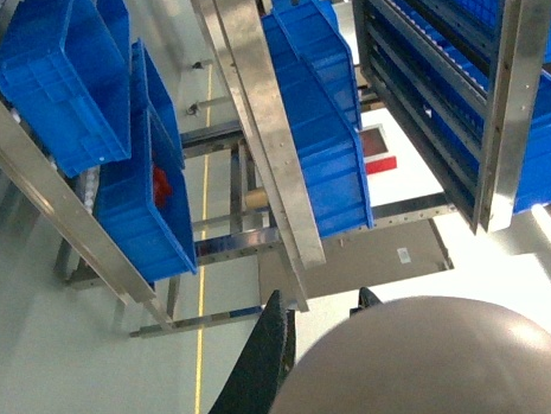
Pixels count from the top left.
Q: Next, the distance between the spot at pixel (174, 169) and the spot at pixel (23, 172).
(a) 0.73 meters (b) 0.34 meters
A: a
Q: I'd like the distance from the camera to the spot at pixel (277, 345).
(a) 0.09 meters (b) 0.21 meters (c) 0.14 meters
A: a
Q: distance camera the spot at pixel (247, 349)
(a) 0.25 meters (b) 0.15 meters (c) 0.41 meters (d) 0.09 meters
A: d
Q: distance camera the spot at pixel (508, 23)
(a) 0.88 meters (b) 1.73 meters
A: a
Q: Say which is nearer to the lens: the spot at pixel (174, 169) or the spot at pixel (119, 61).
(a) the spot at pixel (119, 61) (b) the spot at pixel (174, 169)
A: a
